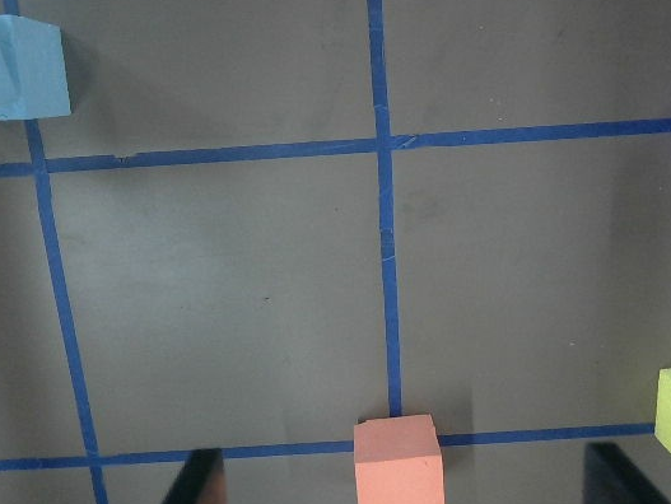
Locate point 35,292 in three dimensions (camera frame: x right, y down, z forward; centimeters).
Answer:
(-22.5, 3.0, 45.2)

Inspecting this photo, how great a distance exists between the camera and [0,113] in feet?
1.180

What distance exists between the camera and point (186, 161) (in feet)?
1.387

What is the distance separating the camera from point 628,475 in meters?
0.124

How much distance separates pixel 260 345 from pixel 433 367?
135 mm

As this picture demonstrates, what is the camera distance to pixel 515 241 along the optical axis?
43.0 centimetres

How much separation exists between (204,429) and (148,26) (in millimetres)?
304

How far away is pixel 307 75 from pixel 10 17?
179mm

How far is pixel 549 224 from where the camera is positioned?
42.6 centimetres

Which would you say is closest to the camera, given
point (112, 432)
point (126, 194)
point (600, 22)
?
point (600, 22)

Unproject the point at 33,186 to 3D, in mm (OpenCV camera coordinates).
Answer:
(-216, -47, 431)

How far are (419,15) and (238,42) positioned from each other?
12.3 centimetres

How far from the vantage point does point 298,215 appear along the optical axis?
43.0cm

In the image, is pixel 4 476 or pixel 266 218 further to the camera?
pixel 4 476

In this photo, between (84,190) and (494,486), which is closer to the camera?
(84,190)

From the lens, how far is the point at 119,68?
16.07 inches

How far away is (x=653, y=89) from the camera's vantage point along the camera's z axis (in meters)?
0.399

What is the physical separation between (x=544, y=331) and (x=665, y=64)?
20.7 centimetres

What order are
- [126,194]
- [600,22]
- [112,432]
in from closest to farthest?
[600,22]
[126,194]
[112,432]

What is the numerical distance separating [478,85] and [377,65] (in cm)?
7.1

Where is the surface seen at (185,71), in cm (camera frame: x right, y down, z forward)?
(-10.2, -12.3, 40.7)

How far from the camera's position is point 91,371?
46.7 cm
